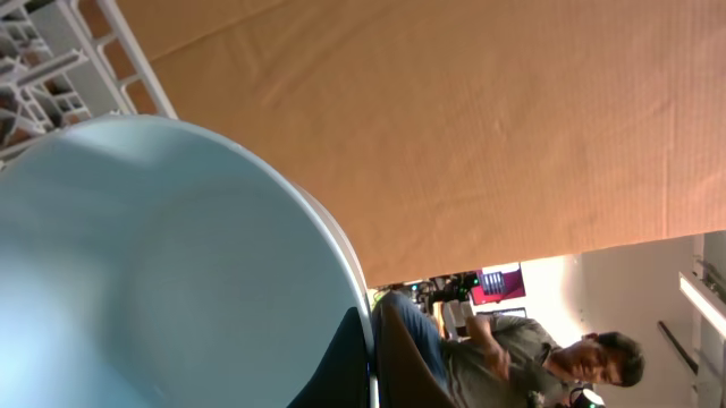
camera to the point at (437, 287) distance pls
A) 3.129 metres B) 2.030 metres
B)
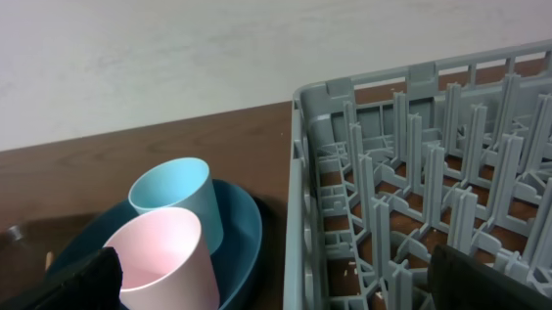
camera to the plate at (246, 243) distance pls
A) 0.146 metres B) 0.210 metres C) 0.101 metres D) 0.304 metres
D)
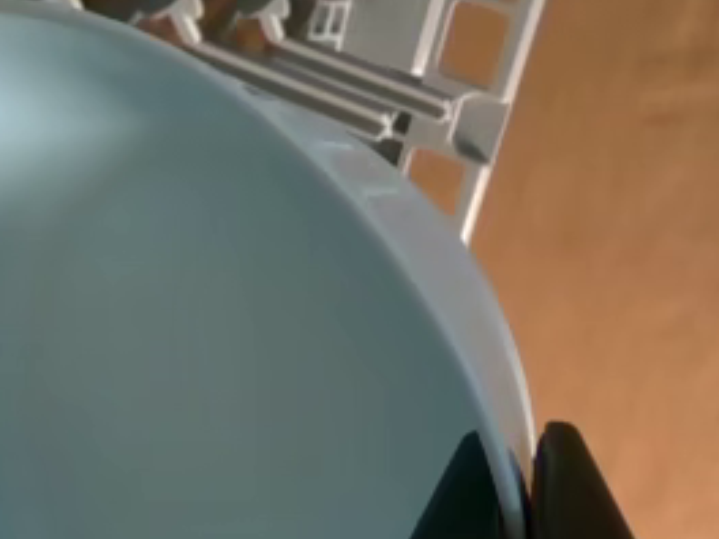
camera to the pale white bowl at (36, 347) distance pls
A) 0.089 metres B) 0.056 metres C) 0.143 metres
C)
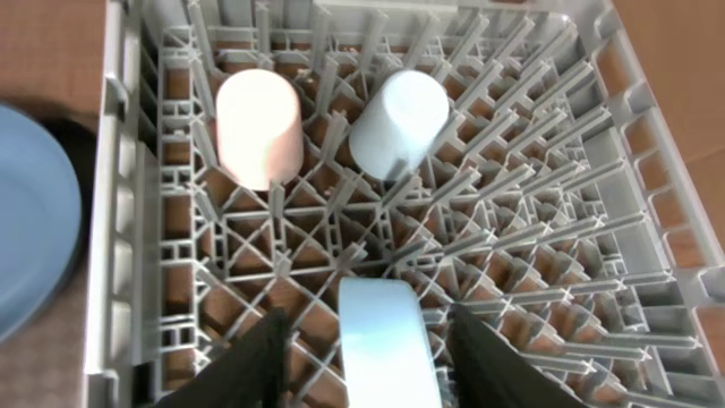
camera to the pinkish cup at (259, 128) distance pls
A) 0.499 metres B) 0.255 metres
B)
